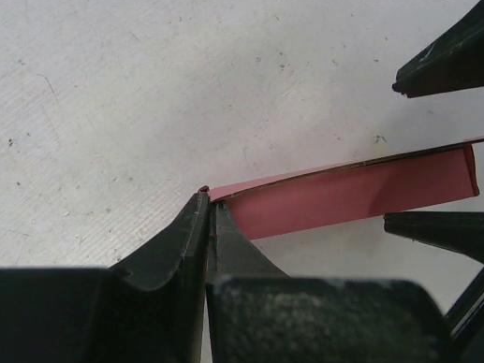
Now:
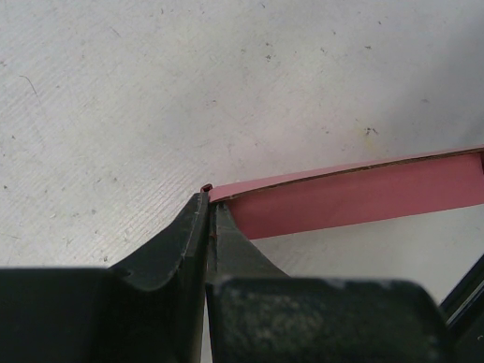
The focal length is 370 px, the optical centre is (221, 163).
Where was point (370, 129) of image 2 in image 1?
[379, 137]
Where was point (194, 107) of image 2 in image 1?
[210, 110]
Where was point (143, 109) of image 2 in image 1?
[160, 111]
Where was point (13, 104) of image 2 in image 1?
[30, 101]
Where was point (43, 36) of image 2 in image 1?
[63, 38]
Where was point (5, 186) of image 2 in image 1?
[18, 183]
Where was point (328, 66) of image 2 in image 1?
[338, 77]
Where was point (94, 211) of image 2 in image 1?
[108, 210]
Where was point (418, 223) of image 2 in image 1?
hidden
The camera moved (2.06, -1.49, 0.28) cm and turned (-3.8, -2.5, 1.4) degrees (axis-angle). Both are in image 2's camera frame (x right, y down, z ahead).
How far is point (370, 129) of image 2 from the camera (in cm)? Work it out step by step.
Same point in image 1: (379, 137)
Lens distortion: small
With the camera's turn undone = (379, 137) rotated by (3.8, 2.5, -1.4) degrees = (399, 107)
Shift in x = 399 − 370 = 29 px
Pixels from centre = 399 − 221 = 178 px
Depth = (focal length × move right − pixels from centre × move ahead) / shift = (370 × 2.06 − 178 × 0.28) / 29 = (762.2 − 49.84) / 29 = 712.36 / 29 = 24.6 cm
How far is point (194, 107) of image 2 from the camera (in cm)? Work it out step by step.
Same point in image 1: (210, 110)
Lens distortion: small
With the camera's turn undone = (210, 110) rotated by (3.8, 2.5, -1.4) degrees = (225, 85)
Shift in x = 225 − 194 = 31 px
Pixels from centre = 225 − 221 = 4 px
Depth = (focal length × move right − pixels from centre × move ahead) / shift = (370 × 2.06 − 4 × 0.28) / 31 = (762.2 − 1.12) / 31 = 761.08 / 31 = 24.6 cm
